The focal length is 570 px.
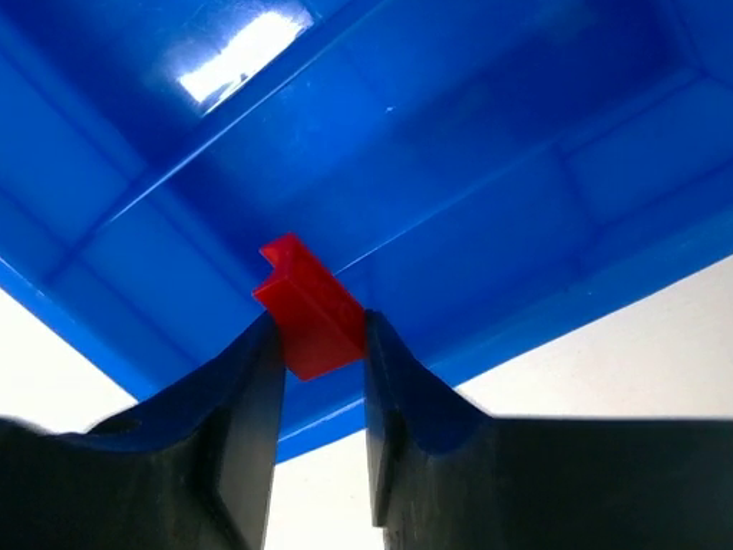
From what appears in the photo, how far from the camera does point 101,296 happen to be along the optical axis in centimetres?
16.7

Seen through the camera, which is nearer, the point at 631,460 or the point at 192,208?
the point at 631,460

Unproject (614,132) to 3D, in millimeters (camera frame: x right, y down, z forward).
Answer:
(82, -47, 186)

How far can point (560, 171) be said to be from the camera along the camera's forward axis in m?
0.189

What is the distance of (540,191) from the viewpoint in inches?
7.41

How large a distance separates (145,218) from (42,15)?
7.8cm

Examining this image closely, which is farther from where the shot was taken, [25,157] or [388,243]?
[388,243]

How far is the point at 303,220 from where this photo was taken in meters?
0.225

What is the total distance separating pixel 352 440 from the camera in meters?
0.299

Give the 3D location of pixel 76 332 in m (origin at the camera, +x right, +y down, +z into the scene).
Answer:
(-0.083, 0.016, 0.159)

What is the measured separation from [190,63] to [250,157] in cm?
3.9

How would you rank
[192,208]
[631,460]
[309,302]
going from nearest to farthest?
[631,460] < [309,302] < [192,208]

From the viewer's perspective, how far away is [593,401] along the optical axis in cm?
27.6

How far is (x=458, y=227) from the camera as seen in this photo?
0.207 m

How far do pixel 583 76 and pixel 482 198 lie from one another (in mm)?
53

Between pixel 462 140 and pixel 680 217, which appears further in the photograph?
pixel 462 140

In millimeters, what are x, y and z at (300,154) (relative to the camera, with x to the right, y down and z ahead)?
(-25, -45, 210)

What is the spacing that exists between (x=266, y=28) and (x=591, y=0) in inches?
4.18

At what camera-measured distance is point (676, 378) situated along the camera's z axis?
0.266 meters

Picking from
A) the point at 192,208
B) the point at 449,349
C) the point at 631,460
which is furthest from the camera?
the point at 192,208

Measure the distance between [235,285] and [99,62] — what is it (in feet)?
0.316

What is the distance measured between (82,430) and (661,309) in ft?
0.977

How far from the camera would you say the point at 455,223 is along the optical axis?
0.210 meters
